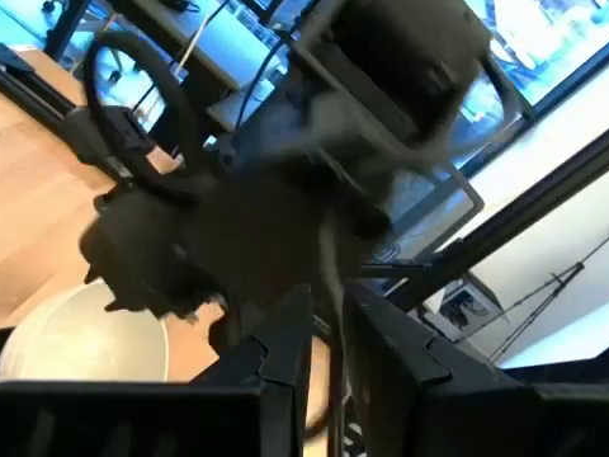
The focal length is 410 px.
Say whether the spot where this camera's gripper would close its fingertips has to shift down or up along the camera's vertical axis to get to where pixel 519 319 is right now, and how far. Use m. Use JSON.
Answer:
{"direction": "down", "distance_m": 0.786}

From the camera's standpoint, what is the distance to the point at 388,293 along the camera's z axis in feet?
2.264

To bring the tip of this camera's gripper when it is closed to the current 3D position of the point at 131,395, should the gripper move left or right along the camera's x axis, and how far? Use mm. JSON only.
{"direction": "left", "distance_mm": 19}

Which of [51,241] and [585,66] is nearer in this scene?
[51,241]

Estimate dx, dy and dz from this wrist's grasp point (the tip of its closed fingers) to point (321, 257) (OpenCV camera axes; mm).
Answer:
(2, -10, 44)

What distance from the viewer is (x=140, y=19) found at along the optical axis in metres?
0.861

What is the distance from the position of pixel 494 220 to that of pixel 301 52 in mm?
527

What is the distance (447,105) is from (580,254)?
155.04 inches

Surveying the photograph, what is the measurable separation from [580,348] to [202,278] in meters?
3.741

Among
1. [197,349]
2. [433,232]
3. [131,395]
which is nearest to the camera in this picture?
[131,395]

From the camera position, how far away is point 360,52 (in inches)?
6.91

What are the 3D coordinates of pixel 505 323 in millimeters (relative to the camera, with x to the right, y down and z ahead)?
(1775, 837, 3698)

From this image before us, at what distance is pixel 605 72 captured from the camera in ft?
9.753

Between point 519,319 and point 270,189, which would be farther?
point 519,319

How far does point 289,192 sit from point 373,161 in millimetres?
31

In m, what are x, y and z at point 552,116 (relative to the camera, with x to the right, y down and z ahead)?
(1.809, -0.821, 3.079)

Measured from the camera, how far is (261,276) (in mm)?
160

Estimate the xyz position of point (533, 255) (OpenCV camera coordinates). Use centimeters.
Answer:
(191.3, 22.9, 351.4)

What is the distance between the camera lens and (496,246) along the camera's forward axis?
2.033 ft

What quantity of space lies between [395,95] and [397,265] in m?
0.507

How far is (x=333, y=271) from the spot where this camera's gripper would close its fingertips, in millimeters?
47

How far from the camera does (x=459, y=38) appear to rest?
0.182 metres

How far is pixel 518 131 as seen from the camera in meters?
3.217

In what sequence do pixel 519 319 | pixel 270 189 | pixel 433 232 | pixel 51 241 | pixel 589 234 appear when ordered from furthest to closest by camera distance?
1. pixel 519 319
2. pixel 589 234
3. pixel 433 232
4. pixel 51 241
5. pixel 270 189

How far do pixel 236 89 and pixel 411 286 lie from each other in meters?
0.586

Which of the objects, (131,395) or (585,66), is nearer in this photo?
(131,395)

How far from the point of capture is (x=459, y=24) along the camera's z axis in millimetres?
183
